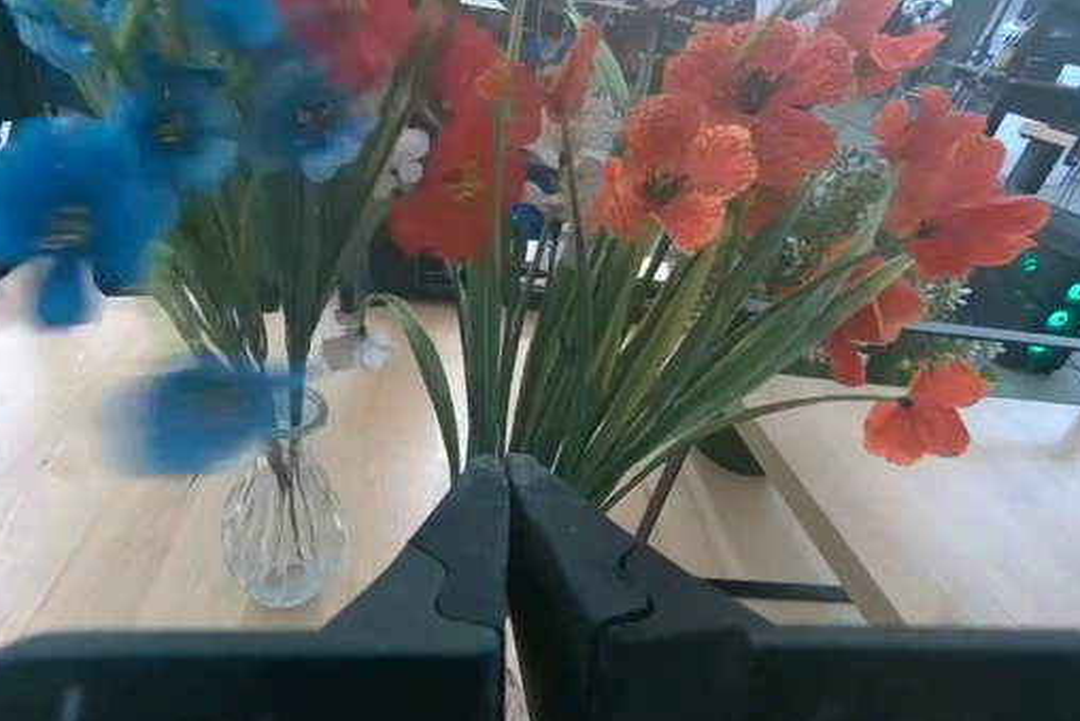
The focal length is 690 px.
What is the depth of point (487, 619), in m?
0.060
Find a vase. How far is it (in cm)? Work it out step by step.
Location: (283, 537)
Endpoints: (225, 508), (334, 492)
Apparent size = √((334 - 225)² + (508 - 492)²) = 110 px
Physical size ≈ 5.3 cm
Distance from the camera = focal length · physical size / apparent size = 690 · 5.3 / 110 = 33.2 cm
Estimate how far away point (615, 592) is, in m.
0.065
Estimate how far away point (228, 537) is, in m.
0.334
